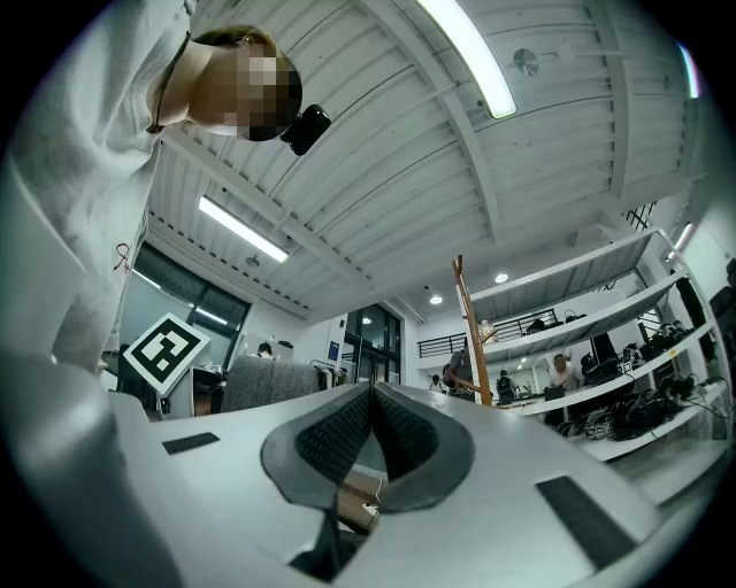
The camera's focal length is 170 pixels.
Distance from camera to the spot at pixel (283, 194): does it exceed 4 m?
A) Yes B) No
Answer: B) No
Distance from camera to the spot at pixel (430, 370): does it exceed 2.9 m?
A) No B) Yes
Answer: B) Yes
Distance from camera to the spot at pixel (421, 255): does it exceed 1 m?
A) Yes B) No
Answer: A) Yes
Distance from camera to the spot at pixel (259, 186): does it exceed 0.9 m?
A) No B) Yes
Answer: B) Yes
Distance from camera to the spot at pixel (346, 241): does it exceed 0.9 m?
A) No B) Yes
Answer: B) Yes
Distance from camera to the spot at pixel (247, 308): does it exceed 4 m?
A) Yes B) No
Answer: B) No
